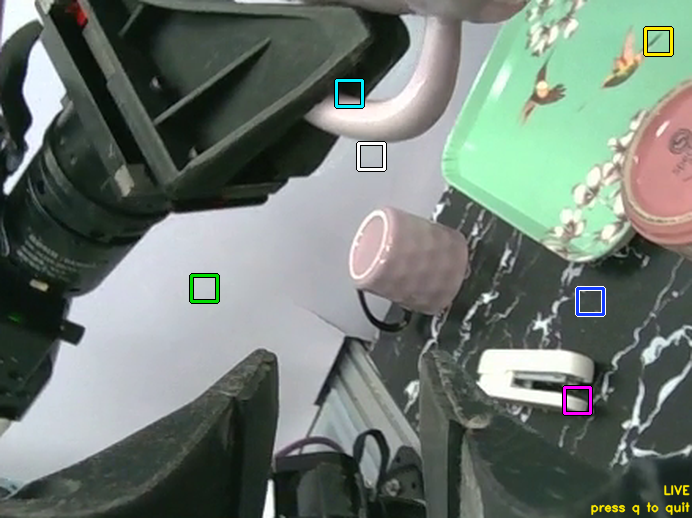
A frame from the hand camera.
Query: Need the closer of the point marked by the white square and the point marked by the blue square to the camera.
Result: The point marked by the blue square
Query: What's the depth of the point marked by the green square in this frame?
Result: 74.7 cm
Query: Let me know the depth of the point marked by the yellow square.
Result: 50.0 cm
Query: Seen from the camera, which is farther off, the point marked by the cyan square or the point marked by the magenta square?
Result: The point marked by the magenta square
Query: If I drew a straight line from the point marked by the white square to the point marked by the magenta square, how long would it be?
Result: 39.2 cm
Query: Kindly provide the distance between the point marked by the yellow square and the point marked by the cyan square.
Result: 37.8 cm
